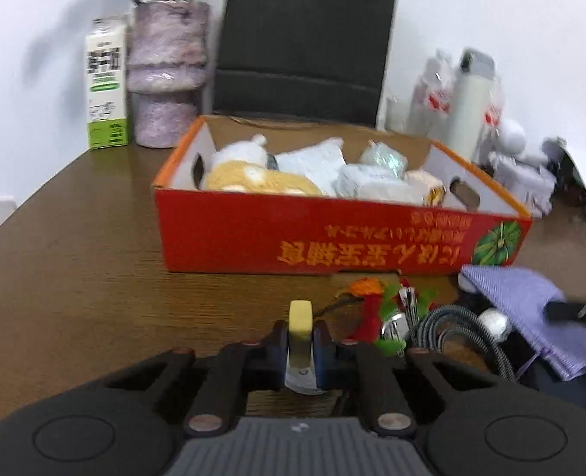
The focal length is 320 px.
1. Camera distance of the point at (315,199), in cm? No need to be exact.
approx. 21 centimetres
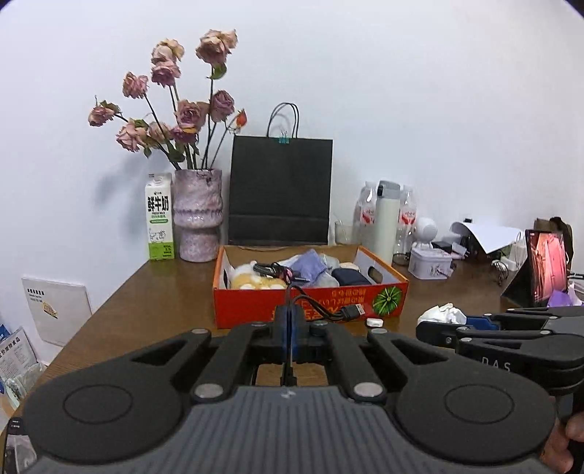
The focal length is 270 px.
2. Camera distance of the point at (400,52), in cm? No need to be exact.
approx. 66 centimetres
